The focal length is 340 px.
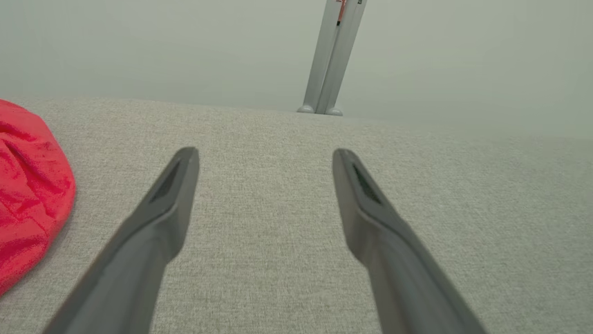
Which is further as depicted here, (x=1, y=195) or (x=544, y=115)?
(x=544, y=115)

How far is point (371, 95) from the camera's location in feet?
2.54

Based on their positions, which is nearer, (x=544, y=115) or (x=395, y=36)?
(x=395, y=36)

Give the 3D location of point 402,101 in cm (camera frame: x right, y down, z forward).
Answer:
(24.1, -15.2, 79.7)

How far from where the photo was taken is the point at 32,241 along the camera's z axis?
0.18m

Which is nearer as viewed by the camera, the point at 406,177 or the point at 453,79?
the point at 406,177

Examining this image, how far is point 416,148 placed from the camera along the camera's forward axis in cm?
40.5

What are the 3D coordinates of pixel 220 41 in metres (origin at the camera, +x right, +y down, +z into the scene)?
(-0.147, -0.247, 0.637)

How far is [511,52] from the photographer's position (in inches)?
30.31

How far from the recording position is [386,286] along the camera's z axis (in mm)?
72

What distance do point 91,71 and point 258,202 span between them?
56.2 centimetres

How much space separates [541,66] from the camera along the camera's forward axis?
0.81 m

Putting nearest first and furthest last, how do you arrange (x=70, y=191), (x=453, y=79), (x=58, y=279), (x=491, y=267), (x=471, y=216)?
1. (x=58, y=279)
2. (x=70, y=191)
3. (x=491, y=267)
4. (x=471, y=216)
5. (x=453, y=79)

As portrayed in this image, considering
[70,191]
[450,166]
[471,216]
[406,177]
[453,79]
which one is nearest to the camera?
[70,191]

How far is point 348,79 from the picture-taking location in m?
0.74

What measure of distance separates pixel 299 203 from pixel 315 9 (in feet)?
1.60

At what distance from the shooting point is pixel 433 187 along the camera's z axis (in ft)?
1.11

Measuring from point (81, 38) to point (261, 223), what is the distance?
580 mm

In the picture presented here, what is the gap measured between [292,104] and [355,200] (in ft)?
2.23

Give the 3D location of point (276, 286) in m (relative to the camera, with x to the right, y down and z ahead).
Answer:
(-0.013, 0.074, 0.215)

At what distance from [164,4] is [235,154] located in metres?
0.43

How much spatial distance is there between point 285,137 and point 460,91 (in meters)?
0.60

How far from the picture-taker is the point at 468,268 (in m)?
0.26
